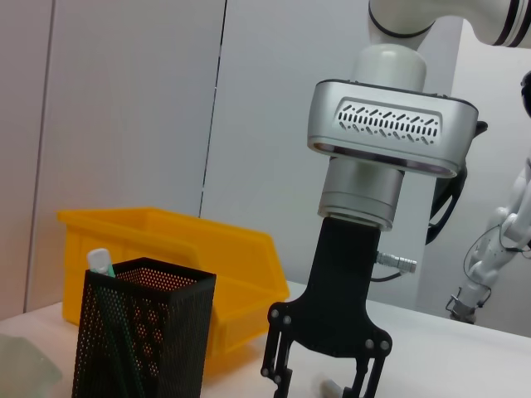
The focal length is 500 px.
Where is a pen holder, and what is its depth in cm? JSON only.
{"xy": [144, 323], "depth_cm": 34.8}
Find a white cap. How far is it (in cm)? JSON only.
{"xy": [98, 257], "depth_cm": 36.1}
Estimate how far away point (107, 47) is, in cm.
62.0
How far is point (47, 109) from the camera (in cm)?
54.5
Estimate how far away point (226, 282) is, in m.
0.581
